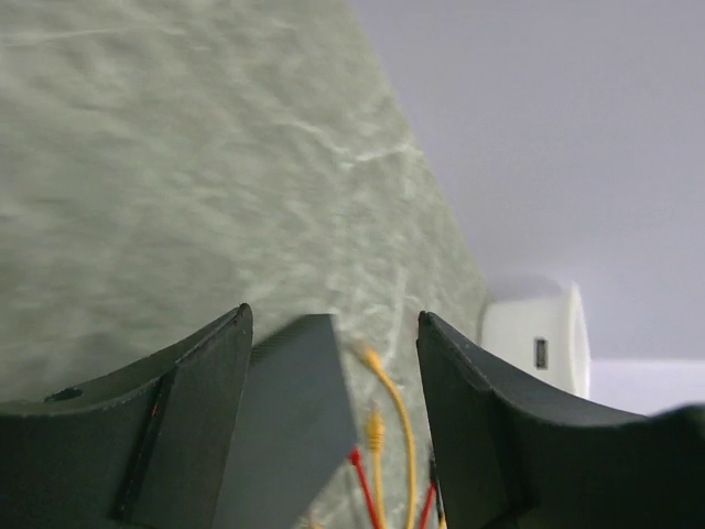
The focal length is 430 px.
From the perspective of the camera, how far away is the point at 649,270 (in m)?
0.655

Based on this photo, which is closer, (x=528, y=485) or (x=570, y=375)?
(x=528, y=485)

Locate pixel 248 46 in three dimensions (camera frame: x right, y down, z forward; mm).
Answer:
(-67, -145, 281)

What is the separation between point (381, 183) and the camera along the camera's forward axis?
0.437 m

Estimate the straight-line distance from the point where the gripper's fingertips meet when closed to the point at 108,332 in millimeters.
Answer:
107

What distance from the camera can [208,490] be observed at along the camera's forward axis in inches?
4.19

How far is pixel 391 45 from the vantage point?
0.440m

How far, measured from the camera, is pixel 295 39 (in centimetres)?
32.8

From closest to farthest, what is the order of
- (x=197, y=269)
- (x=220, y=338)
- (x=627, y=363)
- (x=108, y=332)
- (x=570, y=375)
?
(x=220, y=338)
(x=108, y=332)
(x=197, y=269)
(x=570, y=375)
(x=627, y=363)

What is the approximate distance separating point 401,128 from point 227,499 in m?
0.415

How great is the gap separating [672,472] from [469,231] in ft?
2.155

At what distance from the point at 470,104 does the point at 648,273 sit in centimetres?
42.3

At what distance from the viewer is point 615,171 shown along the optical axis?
1.686 feet

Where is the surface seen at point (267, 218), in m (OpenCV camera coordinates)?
(-0.055, -0.032, 0.283)

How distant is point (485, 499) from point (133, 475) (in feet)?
0.200

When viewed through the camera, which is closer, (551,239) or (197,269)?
(197,269)

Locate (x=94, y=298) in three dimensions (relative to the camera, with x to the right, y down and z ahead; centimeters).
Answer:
(-11.0, 1.3, 18.2)

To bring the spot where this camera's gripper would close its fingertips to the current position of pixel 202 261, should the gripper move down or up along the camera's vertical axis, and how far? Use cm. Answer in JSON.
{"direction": "up", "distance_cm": 2.1}

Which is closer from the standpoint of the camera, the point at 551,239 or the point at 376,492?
the point at 376,492

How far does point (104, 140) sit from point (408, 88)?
1.195ft

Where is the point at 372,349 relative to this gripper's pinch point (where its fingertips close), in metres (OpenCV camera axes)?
(0.024, 0.052, 0.217)

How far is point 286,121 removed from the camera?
12.19 inches

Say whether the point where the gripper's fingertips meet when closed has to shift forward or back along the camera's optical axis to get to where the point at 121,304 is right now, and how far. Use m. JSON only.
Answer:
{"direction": "forward", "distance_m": 0.043}

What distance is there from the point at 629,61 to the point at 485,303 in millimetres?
446

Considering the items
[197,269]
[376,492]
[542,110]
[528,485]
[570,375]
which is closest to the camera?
[528,485]

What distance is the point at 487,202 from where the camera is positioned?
23.93 inches

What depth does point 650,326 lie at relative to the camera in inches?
31.19
